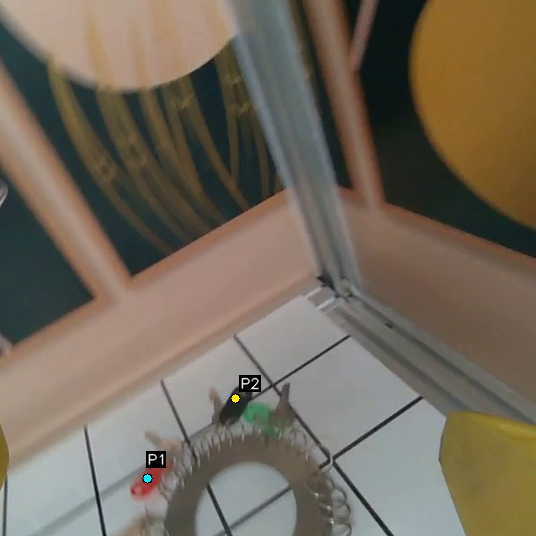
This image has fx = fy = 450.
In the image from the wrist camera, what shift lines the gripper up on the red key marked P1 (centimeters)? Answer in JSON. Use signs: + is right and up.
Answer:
{"right_cm": -6.3, "up_cm": -28.1}
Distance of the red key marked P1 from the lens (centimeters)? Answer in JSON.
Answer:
{"result_cm": 41.1}
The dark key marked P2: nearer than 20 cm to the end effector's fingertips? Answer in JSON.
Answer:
{"result": false}
